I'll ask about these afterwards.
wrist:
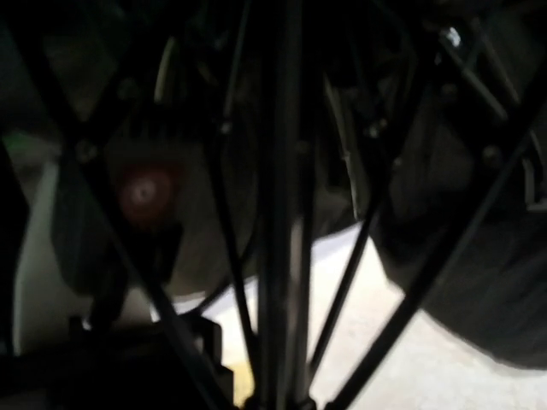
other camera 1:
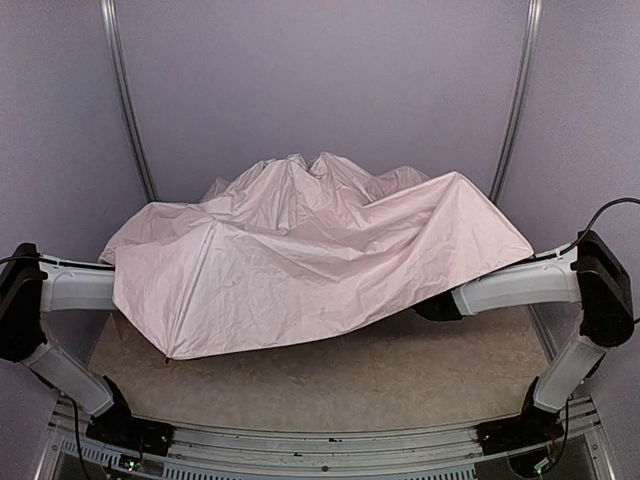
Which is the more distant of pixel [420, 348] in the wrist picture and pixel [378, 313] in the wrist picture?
Pixel [378, 313] in the wrist picture
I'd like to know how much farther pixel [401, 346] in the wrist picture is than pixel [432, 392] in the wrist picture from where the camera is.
~3.1 inches
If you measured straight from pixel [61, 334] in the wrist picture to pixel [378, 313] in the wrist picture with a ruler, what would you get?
~19.9 inches
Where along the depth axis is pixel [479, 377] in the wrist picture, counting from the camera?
~16.2 inches
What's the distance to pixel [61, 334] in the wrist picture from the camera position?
~4.7 inches
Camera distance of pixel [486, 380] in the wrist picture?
~15.9 inches
